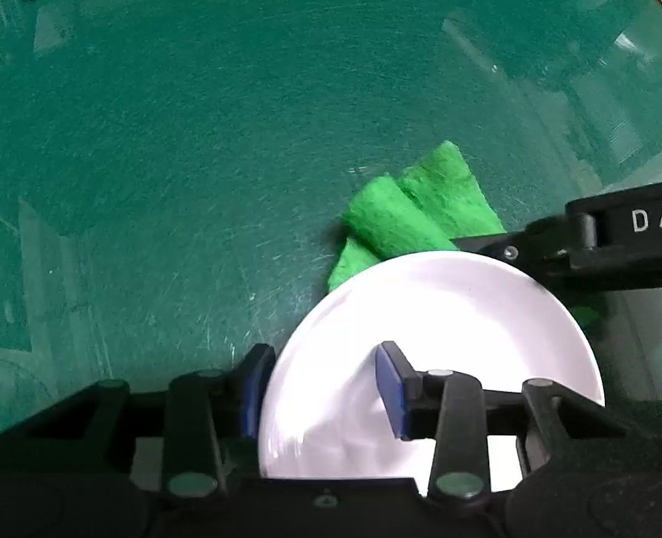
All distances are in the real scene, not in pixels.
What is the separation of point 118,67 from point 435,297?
203 mm

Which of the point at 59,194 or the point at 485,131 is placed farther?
the point at 485,131

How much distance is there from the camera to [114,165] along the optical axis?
0.654 feet

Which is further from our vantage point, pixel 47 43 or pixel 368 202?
pixel 47 43

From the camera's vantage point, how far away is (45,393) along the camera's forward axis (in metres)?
0.169

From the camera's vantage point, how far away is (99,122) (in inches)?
8.05

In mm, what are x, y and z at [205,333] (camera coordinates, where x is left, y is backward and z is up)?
(52, -185, -27)

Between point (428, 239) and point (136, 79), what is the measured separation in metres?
0.172

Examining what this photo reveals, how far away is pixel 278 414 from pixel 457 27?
0.797 ft

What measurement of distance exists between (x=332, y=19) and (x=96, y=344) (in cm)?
21.3

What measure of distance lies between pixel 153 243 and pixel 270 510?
158 mm

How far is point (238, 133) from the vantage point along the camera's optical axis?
0.210 m

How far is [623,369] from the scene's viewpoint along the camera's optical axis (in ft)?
0.655

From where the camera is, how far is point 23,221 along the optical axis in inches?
7.37

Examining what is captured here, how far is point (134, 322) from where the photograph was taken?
0.599ft

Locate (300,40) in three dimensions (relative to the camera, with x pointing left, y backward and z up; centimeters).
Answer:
(1.7, -22.9, 12.6)

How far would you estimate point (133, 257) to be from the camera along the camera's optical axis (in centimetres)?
18.9

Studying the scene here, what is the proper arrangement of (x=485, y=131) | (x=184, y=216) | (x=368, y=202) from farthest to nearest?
(x=485, y=131)
(x=184, y=216)
(x=368, y=202)

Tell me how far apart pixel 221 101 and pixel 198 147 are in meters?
0.028

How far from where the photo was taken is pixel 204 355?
7.18 inches

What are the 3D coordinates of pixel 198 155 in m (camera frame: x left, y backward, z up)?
(0.063, -0.205, 0.053)

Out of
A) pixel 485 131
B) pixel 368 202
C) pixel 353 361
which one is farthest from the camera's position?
pixel 485 131

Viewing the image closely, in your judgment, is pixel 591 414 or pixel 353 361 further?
pixel 353 361
